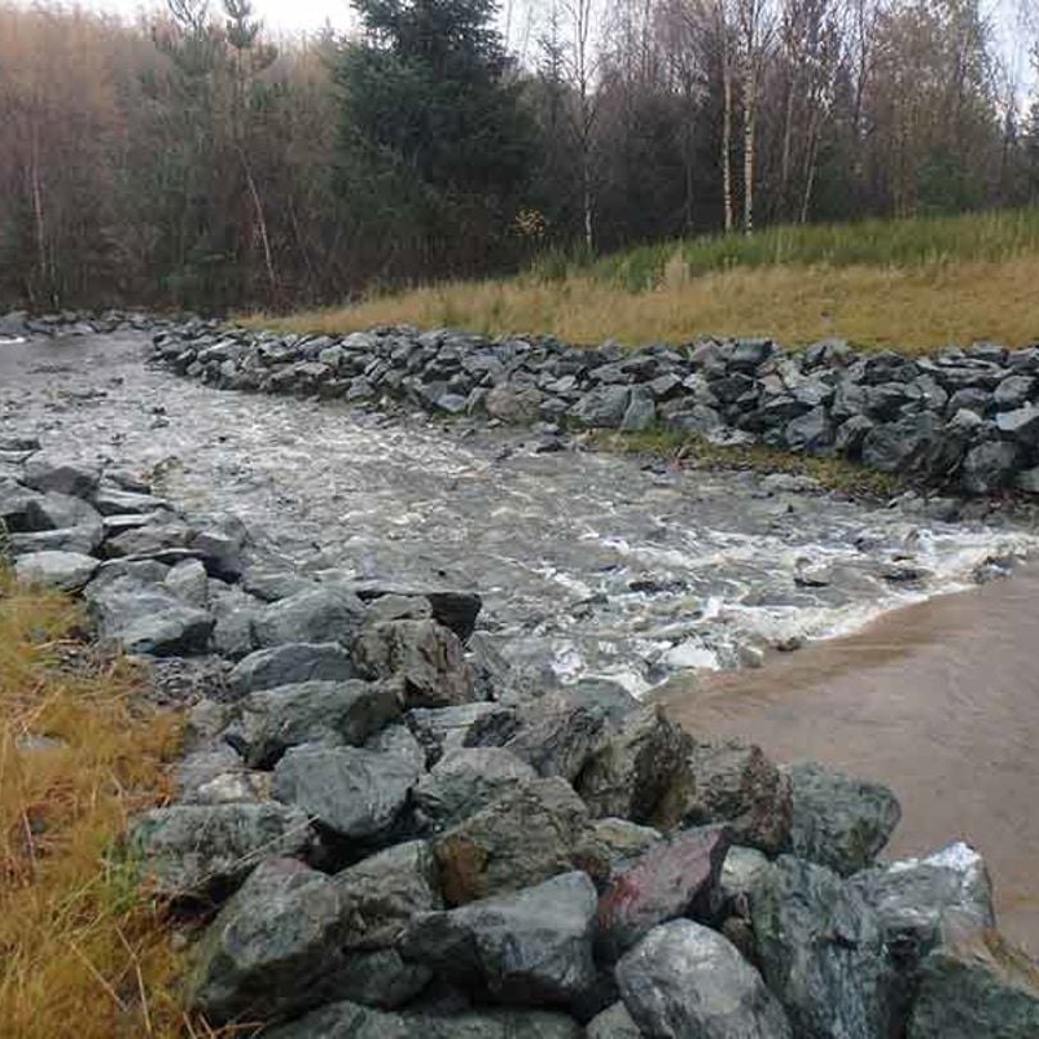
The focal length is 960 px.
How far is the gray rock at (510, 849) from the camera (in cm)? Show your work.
Opposite edges: (436, 872), (588, 811)
Physical span ≈ 33.3 cm
Span in pixels = √((588 − 436)² + (872 − 811)²) = 164 px
Depth = focal length × physical span / span in pixels = 960 × 33.3 / 164 = 194.9 cm
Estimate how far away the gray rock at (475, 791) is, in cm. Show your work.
Opposite edges: (413, 814), (516, 755)
Physical span ≈ 27.6 cm
Span in pixels = √((516 − 413)² + (814 − 755)²) = 119 px
Depth = focal length × physical span / span in pixels = 960 × 27.6 / 119 = 222.7 cm
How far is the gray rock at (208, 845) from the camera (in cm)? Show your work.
Opposite edges: (126, 853), (314, 844)
Physical span ≈ 37.6 cm
Span in pixels = √((314 − 126)² + (853 − 844)²) = 188 px
Depth = focal length × physical span / span in pixels = 960 × 37.6 / 188 = 192.0 cm
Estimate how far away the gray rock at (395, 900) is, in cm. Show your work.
Opposite edges: (336, 876), (433, 857)
Physical span ≈ 18.7 cm
Span in pixels = √((433 − 336)² + (876 − 857)²) = 99 px
Depth = focal length × physical span / span in pixels = 960 × 18.7 / 99 = 181.3 cm
